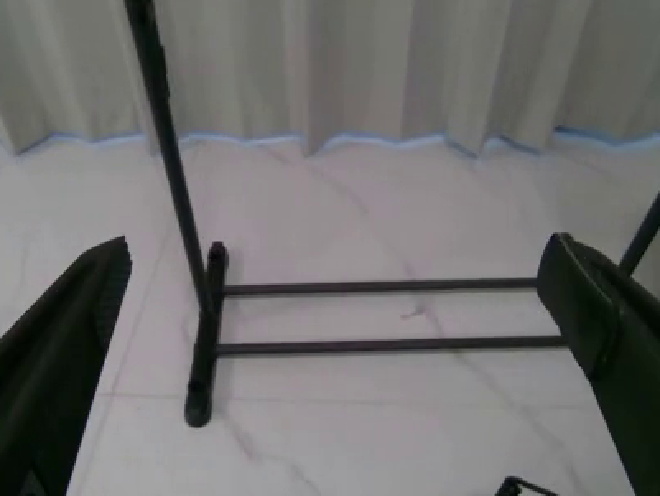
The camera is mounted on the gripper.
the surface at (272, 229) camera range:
47.0 inches
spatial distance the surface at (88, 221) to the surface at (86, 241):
3.7 inches
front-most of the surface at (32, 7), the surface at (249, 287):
the surface at (249, 287)
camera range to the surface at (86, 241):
44.0 inches
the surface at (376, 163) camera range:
55.0 inches
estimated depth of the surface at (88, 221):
47.0 inches
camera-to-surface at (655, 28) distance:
49.6 inches
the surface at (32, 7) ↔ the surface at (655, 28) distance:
56.7 inches
